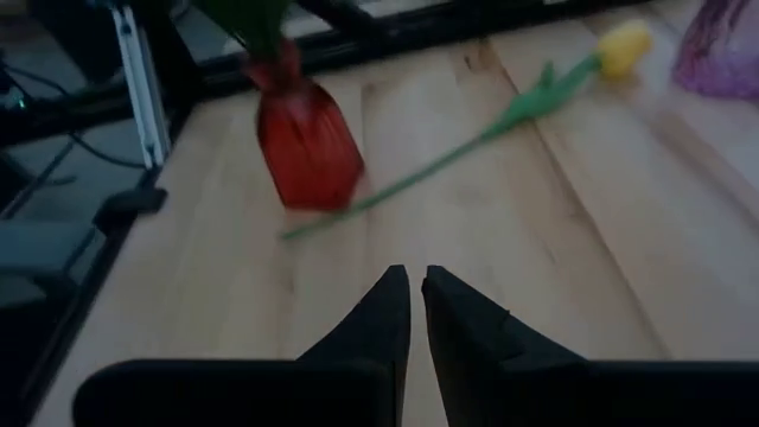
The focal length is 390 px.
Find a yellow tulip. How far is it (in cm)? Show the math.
Position in the image: (625, 43)
Endpoints: (613, 29), (634, 67)
Apparent size = sqrt((634 - 613)^2 + (67 - 29)^2) = 43 px
True size ≈ 3.4 cm
Depth = focal length * true size / apparent size = 390 * 3.4 / 43 = 30.8 cm
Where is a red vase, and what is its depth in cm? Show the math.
Position in the image: (312, 154)
Endpoints: (270, 62), (334, 209)
Apparent size = sqrt((334 - 270)^2 + (209 - 62)^2) = 160 px
True size ≈ 10.3 cm
Depth = focal length * true size / apparent size = 390 * 10.3 / 160 = 25.1 cm
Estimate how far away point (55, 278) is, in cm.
28.7
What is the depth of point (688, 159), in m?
0.244
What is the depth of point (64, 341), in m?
0.247
